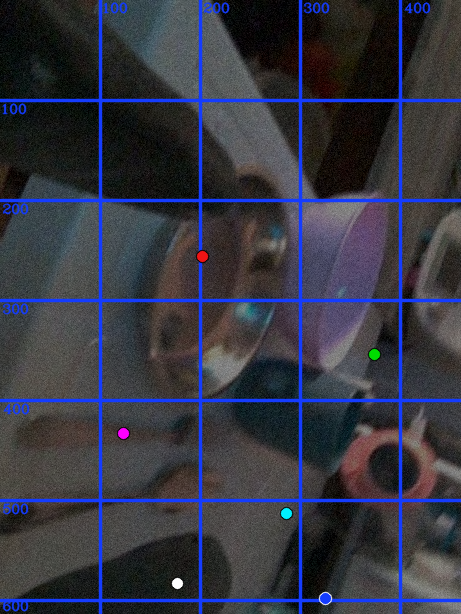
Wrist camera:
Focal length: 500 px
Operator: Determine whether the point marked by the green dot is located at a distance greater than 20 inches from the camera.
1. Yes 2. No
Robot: 1
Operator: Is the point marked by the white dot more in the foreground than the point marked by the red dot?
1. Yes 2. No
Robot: 1
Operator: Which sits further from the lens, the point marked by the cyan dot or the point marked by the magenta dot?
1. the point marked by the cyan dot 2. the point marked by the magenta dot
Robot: 1
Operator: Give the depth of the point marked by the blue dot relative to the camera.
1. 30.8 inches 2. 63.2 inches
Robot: 1
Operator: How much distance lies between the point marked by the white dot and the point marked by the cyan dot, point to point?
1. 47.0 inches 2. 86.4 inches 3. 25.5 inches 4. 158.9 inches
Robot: 3
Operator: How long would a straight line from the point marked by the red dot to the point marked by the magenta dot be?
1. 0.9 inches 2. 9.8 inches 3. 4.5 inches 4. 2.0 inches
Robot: 3
